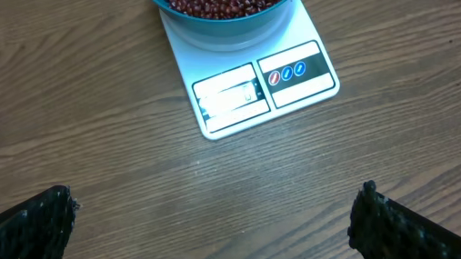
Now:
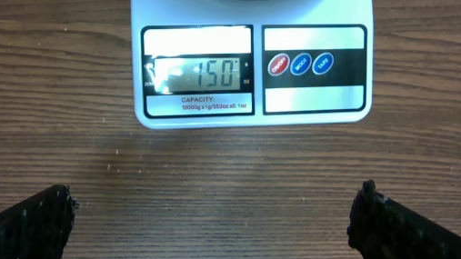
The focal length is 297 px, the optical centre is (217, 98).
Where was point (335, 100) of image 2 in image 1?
[316, 86]
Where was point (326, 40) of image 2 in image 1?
[296, 55]
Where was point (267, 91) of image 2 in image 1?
[273, 95]
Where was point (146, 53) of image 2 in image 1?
[198, 97]
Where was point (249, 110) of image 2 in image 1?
[267, 109]
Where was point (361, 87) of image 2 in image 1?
[328, 74]
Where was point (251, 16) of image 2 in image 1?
[248, 57]
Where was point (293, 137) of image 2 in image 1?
[301, 119]
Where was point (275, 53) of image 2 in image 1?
[270, 72]
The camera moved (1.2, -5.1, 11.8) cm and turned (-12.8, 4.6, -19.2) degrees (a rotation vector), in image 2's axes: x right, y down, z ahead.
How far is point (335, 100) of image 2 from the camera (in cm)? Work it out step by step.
Match in image 1: (316, 86)
Lens distortion: small
Without the rotation = (316, 86) rotated by (12.8, -4.6, 19.2) degrees = (302, 50)
Shift in y = 50 - 100 = -50 px
Pixels from centre = 50 - 98 = -48 px
Depth = (focal length × move down - pixels from centre × move ahead) / shift = (297 × (-5.1) - (-48) × 11.8) / (-50) = (-1514.7 - (-566.4)) / (-50) = -948.3 / (-50) = 19.0 cm
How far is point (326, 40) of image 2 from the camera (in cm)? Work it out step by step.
Match in image 1: (296, 55)
Lens distortion: small
Without the rotation = (296, 55) rotated by (12.8, -4.6, 19.2) degrees = (296, 13)
Shift in x = 296 - 326 = -30 px
Pixels from centre = 296 - 217 = 79 px
Depth = (focal length × move right - pixels from centre × move ahead) / shift = (297 × 1.2 - 79 × 11.8) / (-30) = (356.4 - 932.2) / (-30) = -575.8 / (-30) = 19.2 cm
